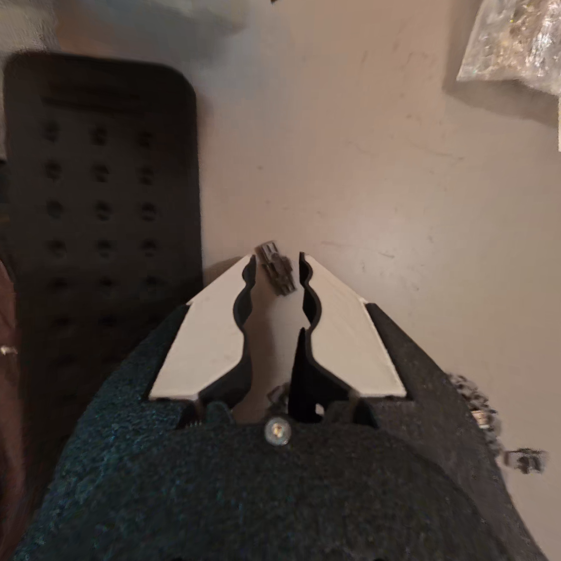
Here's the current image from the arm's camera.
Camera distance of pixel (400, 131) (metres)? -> about 0.175 metres
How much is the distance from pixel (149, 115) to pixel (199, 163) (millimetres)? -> about 35 millimetres
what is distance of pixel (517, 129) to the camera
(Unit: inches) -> about 7.3 inches
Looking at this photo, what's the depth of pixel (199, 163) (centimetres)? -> about 15.9 centimetres
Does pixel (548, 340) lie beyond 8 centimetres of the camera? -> yes
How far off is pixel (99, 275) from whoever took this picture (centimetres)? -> about 13.5 centimetres
